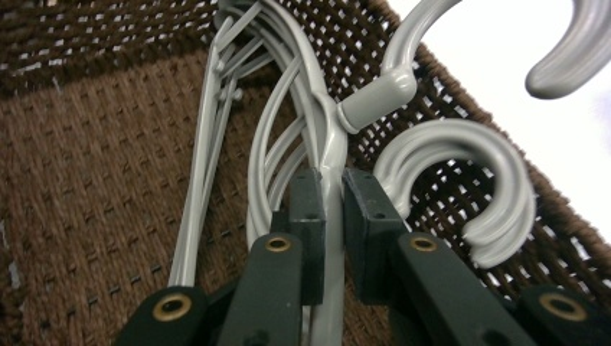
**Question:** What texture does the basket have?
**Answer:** The basket has a woven, wicker-like texture.

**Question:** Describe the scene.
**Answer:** Several grey hangers with curved hooks sit in a brown basket. A dark gripper with brass-colored fasteners reaches in, with its jaws around part of one hanger. The area beyond the basket at the upper right is bright white.

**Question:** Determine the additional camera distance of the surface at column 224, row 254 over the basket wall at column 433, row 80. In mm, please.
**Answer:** 41 mm

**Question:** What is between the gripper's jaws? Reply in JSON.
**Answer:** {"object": "hanger", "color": "grey"}

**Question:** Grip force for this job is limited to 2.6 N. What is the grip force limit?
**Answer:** The grip force limit is 2.6 N.

